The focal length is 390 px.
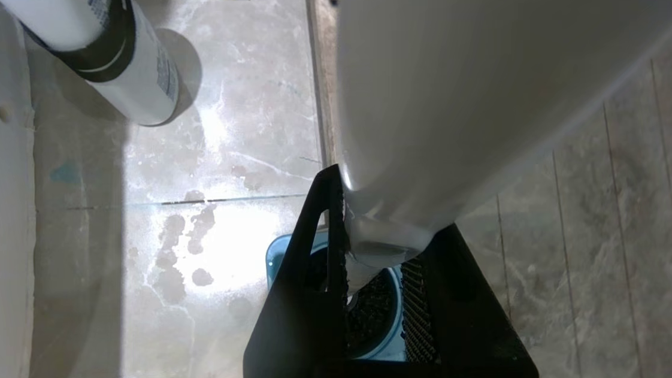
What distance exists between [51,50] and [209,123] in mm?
191

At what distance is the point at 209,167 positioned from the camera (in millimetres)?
432

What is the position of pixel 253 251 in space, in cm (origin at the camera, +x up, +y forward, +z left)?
(-7.0, 42.5, 9.1)

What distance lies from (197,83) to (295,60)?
11.8 centimetres

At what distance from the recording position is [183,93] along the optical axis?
0.440 m

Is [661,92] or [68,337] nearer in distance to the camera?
[68,337]

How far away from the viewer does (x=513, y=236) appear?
45.2 centimetres

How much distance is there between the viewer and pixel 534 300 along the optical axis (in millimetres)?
443

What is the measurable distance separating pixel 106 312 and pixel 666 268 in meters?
0.658

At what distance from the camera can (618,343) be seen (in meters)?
0.450

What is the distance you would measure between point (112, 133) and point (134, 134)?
0.92 inches

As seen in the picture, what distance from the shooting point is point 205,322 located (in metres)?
0.407

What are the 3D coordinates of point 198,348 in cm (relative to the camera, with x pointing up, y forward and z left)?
(-16.9, 40.2, 14.6)

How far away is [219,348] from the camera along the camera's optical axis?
0.405 m

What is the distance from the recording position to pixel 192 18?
0.454 meters

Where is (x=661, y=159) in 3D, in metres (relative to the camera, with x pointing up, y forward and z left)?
(0.038, 0.496, -0.422)

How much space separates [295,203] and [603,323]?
1.285 feet

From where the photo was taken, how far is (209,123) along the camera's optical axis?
439mm

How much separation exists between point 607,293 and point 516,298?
0.120 m
